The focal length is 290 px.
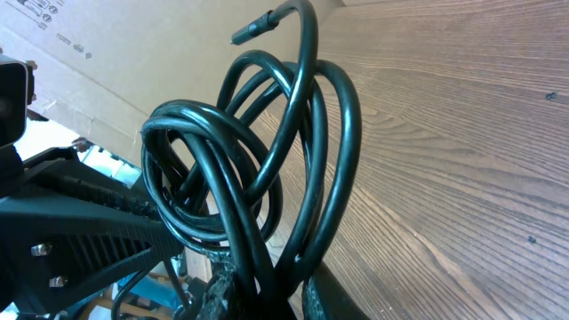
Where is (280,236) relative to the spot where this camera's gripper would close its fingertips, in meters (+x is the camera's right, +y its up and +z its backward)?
(-0.003, -0.105, -0.419)

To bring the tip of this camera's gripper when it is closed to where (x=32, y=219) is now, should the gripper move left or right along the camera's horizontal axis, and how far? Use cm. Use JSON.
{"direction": "left", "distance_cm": 10.9}

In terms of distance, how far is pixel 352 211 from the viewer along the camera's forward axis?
0.43 meters

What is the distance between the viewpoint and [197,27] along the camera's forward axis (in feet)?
2.57

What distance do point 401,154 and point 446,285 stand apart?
7.30 inches

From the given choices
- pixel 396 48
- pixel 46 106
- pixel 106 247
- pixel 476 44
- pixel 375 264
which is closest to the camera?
pixel 106 247

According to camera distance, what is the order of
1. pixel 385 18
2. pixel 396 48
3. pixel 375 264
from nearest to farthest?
1. pixel 375 264
2. pixel 396 48
3. pixel 385 18

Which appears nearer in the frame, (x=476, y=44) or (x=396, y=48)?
(x=476, y=44)

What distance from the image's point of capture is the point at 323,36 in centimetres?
83.8

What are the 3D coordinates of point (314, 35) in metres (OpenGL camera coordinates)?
(0.010, 0.038, -0.089)

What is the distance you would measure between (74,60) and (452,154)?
0.84m

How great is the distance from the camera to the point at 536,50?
0.35 meters

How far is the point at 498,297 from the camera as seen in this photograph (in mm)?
259

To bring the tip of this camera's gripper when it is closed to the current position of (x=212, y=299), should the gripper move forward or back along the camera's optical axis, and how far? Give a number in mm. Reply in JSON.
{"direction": "back", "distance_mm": 33}

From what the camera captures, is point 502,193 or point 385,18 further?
point 385,18

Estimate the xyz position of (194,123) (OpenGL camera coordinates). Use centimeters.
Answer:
(-2.8, 1.1, -9.3)

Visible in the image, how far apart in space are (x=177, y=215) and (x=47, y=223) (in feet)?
0.19

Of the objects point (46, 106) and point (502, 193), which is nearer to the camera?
point (502, 193)

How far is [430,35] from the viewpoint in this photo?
50.5 centimetres

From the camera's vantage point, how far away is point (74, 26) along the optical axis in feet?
2.25

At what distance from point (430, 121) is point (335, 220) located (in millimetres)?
390

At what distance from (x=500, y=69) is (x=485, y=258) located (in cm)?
24.7

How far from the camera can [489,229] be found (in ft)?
0.95

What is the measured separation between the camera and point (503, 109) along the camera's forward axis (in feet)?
1.13

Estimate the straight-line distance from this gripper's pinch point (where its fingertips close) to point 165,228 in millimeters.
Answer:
73

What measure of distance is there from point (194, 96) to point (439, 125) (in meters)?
0.67

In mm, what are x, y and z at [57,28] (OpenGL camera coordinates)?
(-531, 308, -675)
